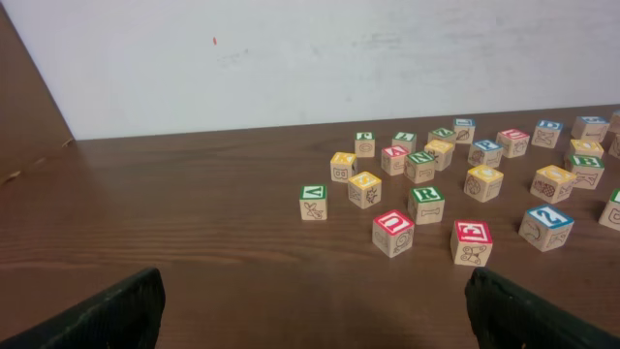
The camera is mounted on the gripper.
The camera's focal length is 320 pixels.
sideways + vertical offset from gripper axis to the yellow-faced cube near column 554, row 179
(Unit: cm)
You'd move 27.2 cm right and 8.7 cm down.
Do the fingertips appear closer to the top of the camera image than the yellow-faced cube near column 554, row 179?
No.
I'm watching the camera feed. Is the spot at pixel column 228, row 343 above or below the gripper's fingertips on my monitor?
The spot at pixel column 228, row 343 appears below the gripper's fingertips in the image.
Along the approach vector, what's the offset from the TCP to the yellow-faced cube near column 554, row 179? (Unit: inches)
That'd be 9.5 in.
